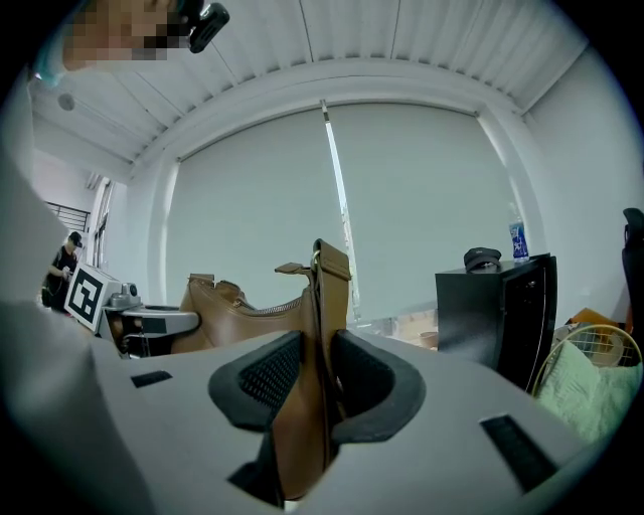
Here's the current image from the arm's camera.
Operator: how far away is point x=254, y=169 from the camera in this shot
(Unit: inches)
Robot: 42.9
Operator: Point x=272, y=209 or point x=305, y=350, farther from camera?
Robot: point x=272, y=209
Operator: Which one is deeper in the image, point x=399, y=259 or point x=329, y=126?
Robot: point x=329, y=126
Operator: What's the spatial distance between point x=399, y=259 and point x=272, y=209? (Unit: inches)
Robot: 36.5
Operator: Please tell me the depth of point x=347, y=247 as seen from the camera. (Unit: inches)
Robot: 37.4
